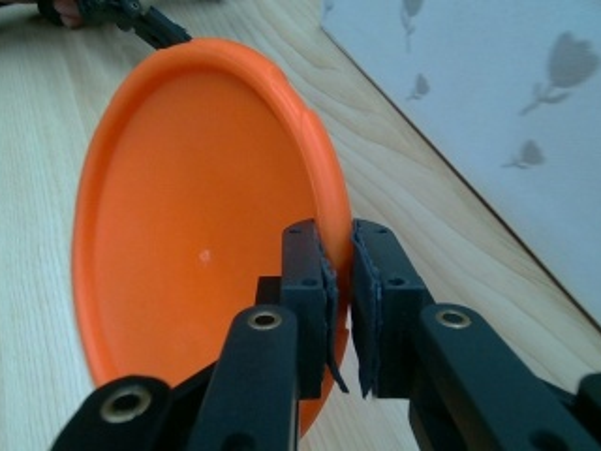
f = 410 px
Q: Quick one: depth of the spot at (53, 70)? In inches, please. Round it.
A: Looks like 12 inches.
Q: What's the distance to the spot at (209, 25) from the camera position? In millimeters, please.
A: Maybe 331 millimeters.
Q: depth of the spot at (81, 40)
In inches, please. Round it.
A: Estimated at 13 inches.
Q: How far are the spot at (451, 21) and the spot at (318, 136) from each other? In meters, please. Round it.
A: Looks like 0.13 meters.
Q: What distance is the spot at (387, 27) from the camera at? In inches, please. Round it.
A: 9 inches or so.
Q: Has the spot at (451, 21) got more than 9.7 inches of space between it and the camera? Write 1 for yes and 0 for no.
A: 0
